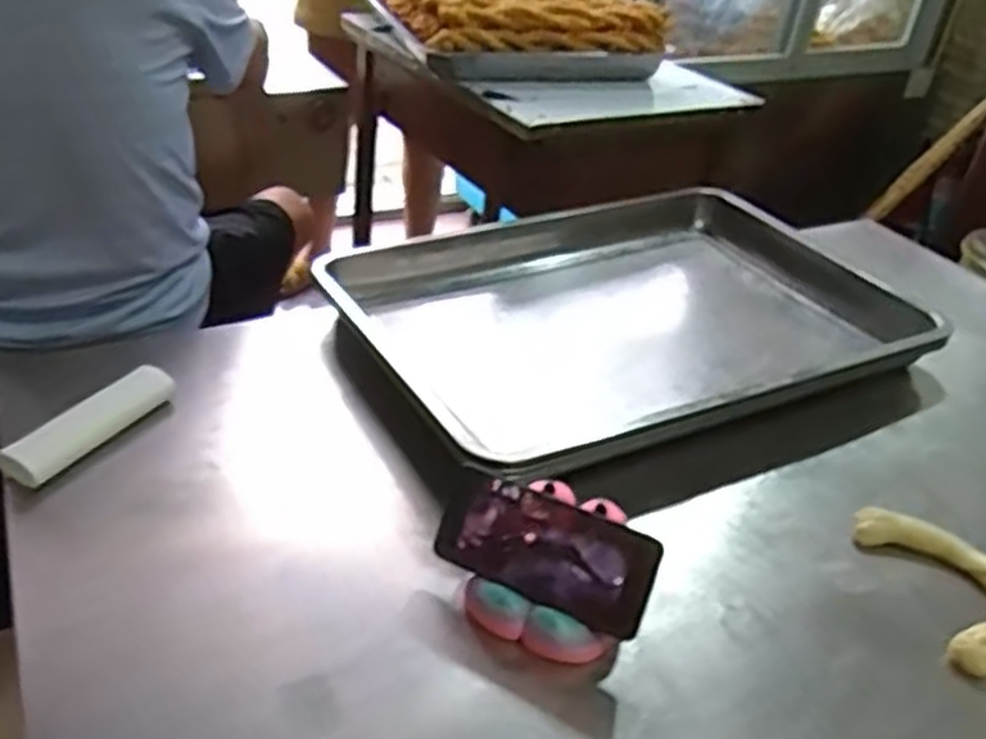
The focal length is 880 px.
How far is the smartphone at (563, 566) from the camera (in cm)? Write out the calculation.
Edges: (446, 507), (650, 597)
Real span parallel to the image plane ~ 16.0 cm
Span in pixels = sqrt((650 - 446)**2 + (597 - 507)**2) = 223 px
Depth = focal length * real span / span in pixels = 880 * 16.0 / 223 = 63.1 cm
